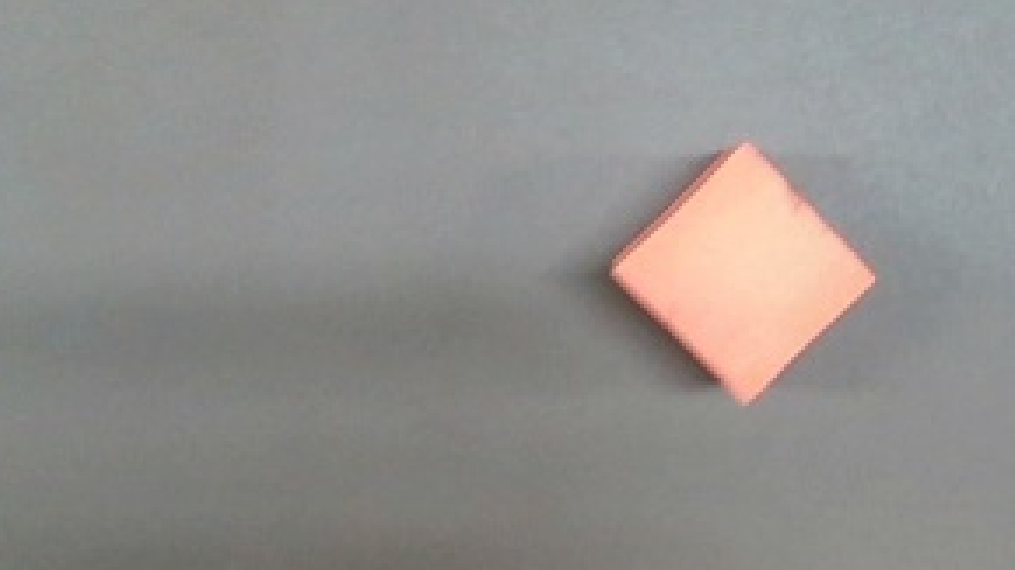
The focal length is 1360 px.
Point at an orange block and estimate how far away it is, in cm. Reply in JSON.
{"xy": [747, 274], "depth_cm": 45.0}
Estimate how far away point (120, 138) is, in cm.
49.4
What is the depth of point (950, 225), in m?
0.50
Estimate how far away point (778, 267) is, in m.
0.45
